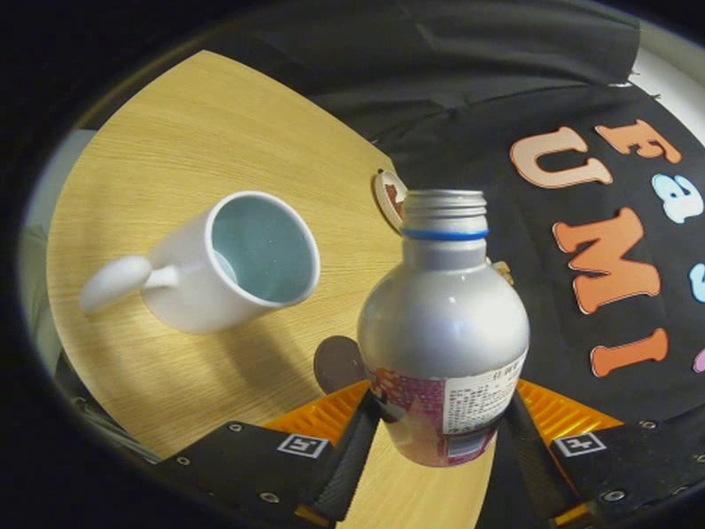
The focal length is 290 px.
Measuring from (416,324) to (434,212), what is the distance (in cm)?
4.2

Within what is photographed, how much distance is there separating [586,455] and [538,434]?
27mm

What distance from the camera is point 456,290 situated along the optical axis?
89 millimetres

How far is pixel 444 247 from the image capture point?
9.0 centimetres

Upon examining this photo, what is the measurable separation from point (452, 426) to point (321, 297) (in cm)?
28.5

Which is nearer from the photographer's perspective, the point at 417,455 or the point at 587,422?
the point at 587,422

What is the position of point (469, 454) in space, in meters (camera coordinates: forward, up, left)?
(0.109, -0.116, -0.052)

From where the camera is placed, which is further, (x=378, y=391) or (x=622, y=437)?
(x=378, y=391)

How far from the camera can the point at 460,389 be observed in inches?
3.39

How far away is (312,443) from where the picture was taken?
77 millimetres

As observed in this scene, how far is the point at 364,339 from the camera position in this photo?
0.348 ft

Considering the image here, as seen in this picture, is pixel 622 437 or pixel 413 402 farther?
pixel 413 402

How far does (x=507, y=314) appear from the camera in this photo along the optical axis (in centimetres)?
8.7

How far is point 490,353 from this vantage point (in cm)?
8.2

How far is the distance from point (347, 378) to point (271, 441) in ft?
0.893

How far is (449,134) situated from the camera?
0.878m

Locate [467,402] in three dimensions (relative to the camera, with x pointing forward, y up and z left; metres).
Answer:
(0.089, -0.059, -0.039)

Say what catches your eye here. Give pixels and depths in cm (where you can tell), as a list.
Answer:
- dark round disc (338, 363)
- bench (213, 152)
- bottle (441, 323): 8.6 cm
- white cup (221, 264)
